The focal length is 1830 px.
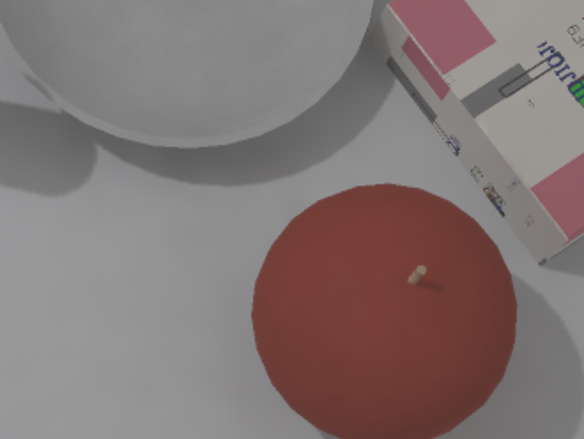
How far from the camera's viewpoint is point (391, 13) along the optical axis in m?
0.57

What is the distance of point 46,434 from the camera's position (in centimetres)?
53.9

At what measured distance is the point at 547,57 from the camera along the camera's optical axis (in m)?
0.58

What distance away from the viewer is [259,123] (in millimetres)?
558

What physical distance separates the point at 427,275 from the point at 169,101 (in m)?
0.12

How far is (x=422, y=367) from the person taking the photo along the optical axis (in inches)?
19.66

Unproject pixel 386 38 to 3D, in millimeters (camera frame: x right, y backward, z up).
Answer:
(30, -586, 58)

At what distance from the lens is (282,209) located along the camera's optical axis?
0.57 metres

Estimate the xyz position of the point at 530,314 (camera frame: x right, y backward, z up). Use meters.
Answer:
(0.074, -0.579, -0.029)

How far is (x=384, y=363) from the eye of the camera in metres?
0.50

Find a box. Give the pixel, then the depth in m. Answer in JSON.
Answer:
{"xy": [547, 82], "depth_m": 0.574}

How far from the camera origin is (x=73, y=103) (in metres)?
0.55
